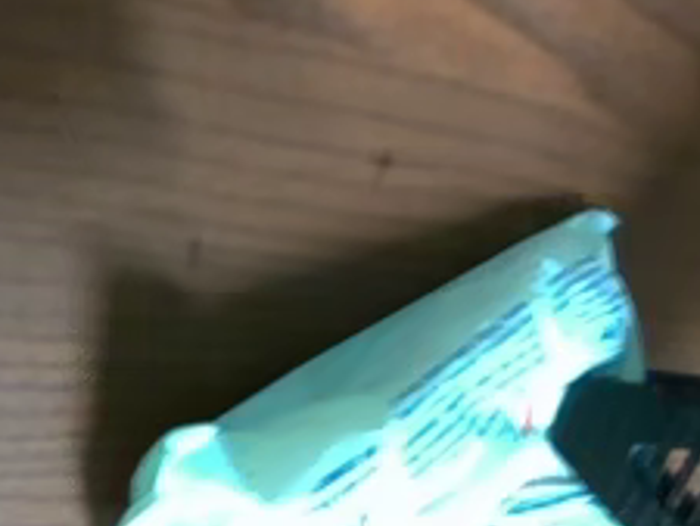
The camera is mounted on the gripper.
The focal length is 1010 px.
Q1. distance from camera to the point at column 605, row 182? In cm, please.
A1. About 21.5 centimeters

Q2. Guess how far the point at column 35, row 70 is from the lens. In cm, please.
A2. About 13.0 centimeters

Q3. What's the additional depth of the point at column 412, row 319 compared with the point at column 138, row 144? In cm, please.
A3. About 3.0 centimeters

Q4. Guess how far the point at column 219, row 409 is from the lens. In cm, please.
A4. About 16.6 centimeters

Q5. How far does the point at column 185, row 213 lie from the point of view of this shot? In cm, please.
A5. About 15.1 centimeters

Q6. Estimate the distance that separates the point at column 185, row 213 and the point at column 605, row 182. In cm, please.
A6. About 10.1 centimeters

